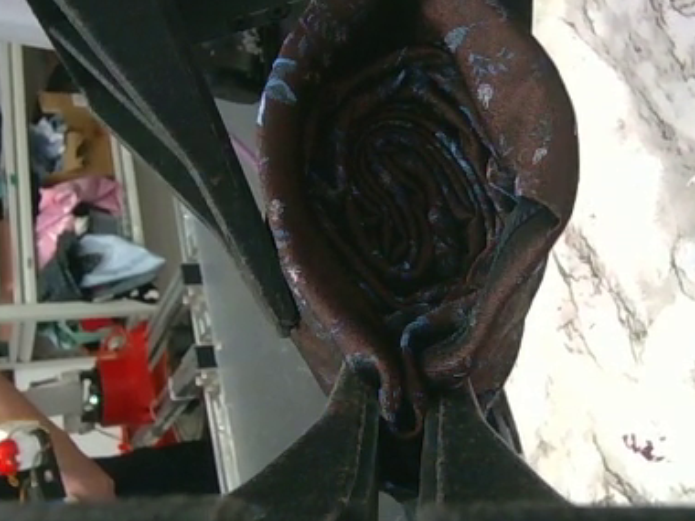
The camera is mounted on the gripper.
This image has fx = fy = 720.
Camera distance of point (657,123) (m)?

0.321 meters

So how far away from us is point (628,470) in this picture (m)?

0.342 meters

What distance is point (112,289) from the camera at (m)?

2.178 meters

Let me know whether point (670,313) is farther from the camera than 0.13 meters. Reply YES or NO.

YES

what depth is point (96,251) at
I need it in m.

2.193 meters

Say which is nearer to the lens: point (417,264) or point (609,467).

point (417,264)

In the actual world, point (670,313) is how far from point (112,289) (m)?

2.035 meters

